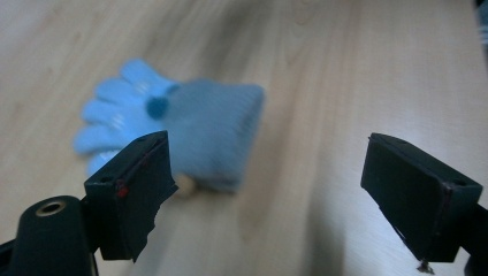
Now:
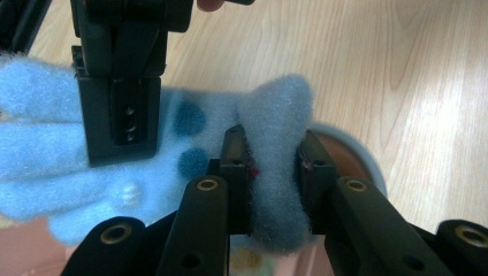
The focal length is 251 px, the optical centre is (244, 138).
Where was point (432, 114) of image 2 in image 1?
out of view
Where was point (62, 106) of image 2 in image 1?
moved
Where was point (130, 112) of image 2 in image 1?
moved
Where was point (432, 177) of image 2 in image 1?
out of view
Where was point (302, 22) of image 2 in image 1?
hidden
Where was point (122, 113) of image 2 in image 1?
moved
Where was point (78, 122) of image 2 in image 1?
moved
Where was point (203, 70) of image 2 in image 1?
out of view
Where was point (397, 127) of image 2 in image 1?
out of view
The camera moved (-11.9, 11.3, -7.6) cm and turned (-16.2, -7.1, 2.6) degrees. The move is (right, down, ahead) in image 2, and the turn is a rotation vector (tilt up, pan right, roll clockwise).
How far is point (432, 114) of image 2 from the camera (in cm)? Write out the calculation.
In image 1: out of view, so can't triangulate
Depth ≈ 19.4 cm
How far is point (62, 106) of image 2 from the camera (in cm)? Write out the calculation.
In image 1: it moved, so can't triangulate
Depth ≈ 8.4 cm
